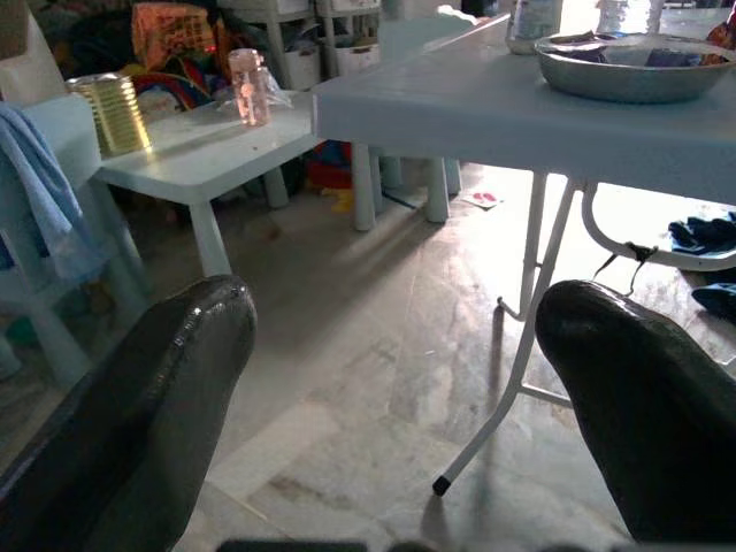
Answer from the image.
Operator: what is distance of the point at 556,162 to the camera
(in cm) No need to be exact.
Robot: 36
Operator: Which is closest to the camera between the point at 527,27 and the point at 248,429?
Robot: point at 527,27
Operator: What's the range from the camera to the point at 228,186 in cm? No need to be exact.
Robot: 103
Operator: Tell me the distance from the viewpoint to the point at 393,404. (in cm) No need to be exact.
Robot: 104
